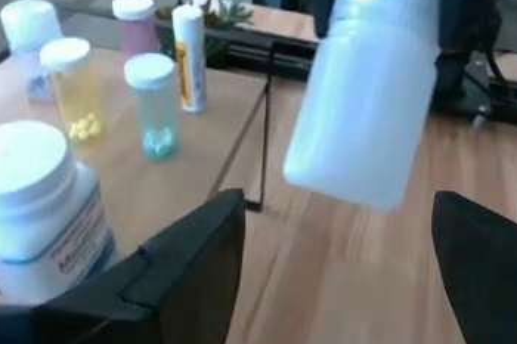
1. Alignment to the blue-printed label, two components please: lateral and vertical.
Roughly 10.3 cm left and 5.9 cm down.
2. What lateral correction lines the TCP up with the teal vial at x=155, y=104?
That's 9.5 cm left.
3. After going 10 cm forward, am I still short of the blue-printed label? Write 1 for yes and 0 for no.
0
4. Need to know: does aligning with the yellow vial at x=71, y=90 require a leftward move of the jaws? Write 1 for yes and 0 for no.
1
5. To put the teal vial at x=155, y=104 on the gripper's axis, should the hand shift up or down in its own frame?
The gripper should go down.
